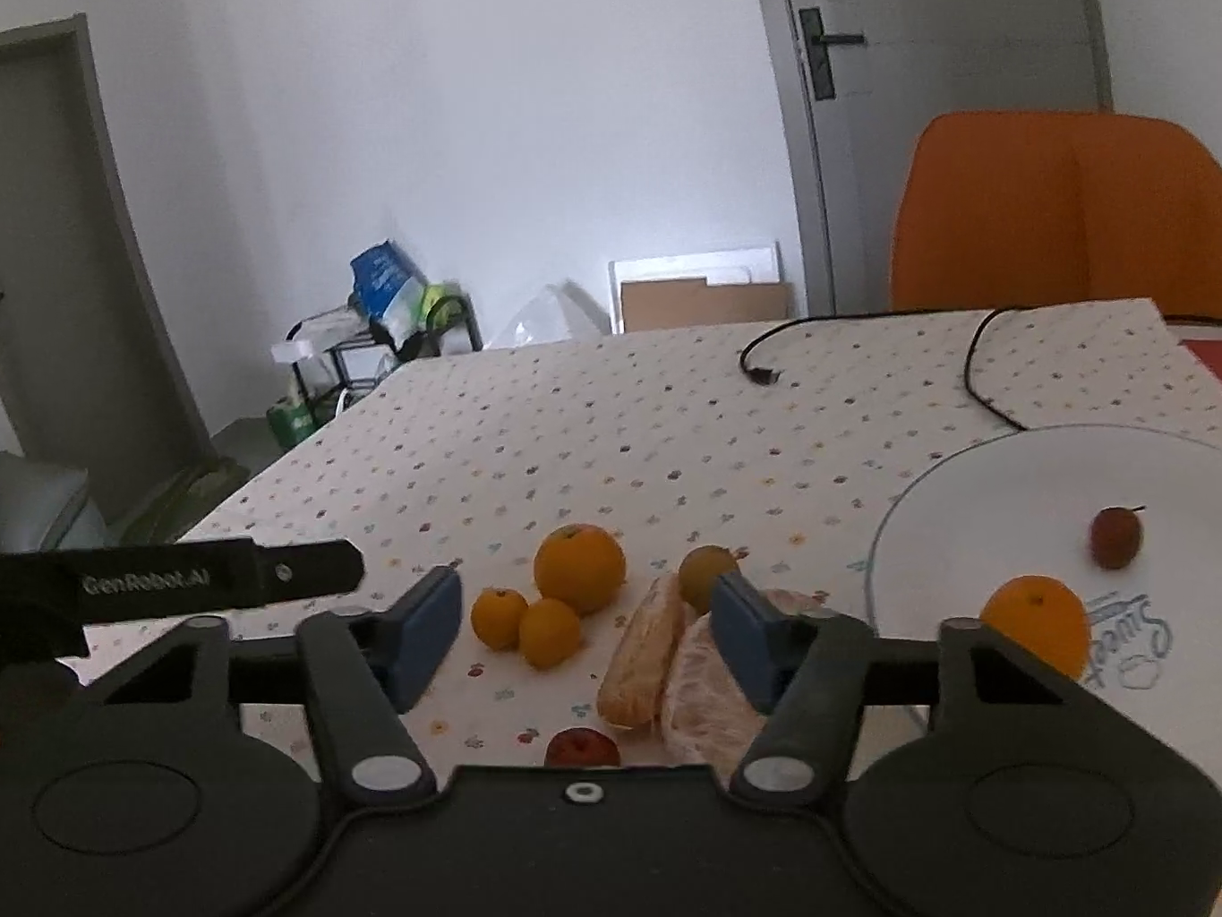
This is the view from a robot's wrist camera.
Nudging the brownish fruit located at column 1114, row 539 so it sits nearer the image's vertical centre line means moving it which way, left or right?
Left
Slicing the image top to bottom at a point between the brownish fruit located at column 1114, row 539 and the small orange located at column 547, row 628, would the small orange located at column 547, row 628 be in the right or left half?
Left
